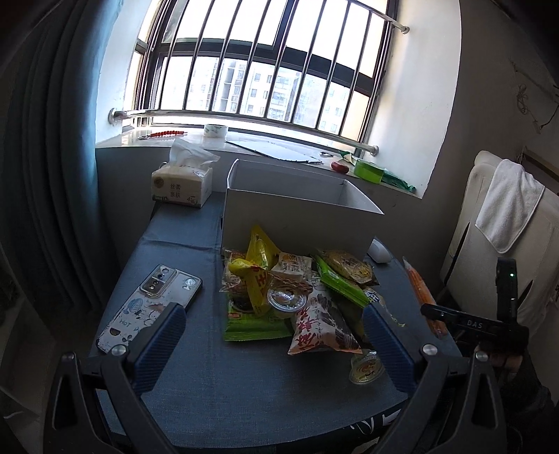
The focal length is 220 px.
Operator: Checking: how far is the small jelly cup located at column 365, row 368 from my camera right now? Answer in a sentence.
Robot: The small jelly cup located at column 365, row 368 sits 20.0 cm from the camera.
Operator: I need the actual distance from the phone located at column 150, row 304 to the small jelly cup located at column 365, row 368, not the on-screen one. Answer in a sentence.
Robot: A string stretched from the phone located at column 150, row 304 to the small jelly cup located at column 365, row 368 would measure 26.8 cm.
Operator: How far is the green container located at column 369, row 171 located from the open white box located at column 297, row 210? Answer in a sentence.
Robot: The straight-line distance between the green container located at column 369, row 171 and the open white box located at column 297, row 210 is 42.7 cm.
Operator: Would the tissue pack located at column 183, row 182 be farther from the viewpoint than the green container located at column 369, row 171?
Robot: no
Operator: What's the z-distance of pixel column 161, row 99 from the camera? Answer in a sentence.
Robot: Seen from the camera, pixel column 161, row 99 lies at a depth of 73.4 cm.
